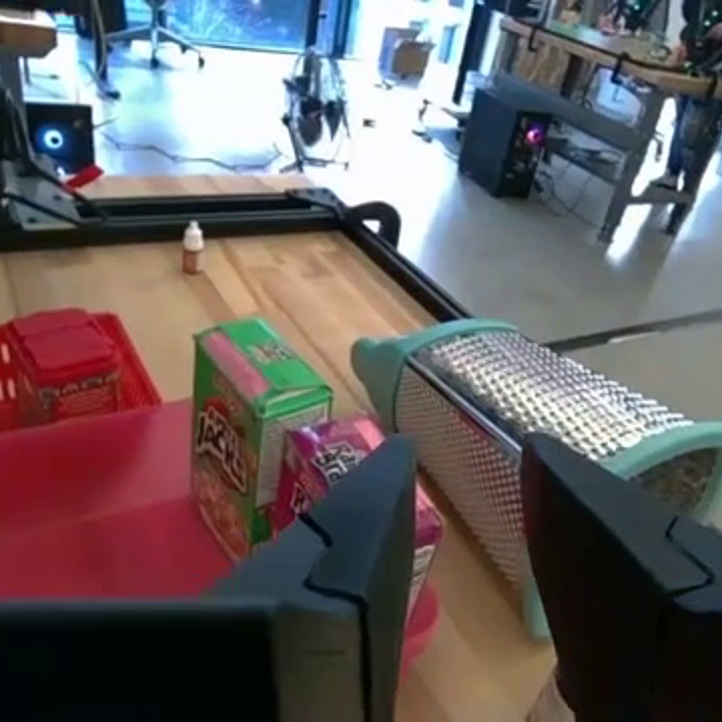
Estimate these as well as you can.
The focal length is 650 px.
Query: Which way should the camera pan to bring the grater at <470, 388> to the centre of the view, right or left?
Result: right
Query: With pixel x increasing to the right, is the grater at <470, 388>'s x-coordinate minus the image centre's x negative or positive?
Result: positive
